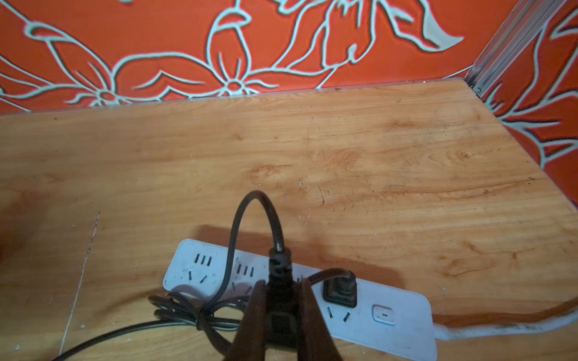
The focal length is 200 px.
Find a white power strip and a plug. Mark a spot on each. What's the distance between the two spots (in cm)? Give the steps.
White power strip: pixel (388, 324), depth ≈ 16.3 cm
Plug: pixel (340, 287), depth ≈ 16.5 cm
Difference across the image ≈ 4.7 cm
Depth difference = 16.5 − 16.3 = 0.2 cm
Straight-line distance = √(difference across the image² + depth difference²) = √(4.7² + 0.2²) = 4.7 cm
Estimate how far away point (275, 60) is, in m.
0.357
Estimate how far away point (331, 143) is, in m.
0.301
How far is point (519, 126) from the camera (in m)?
0.333
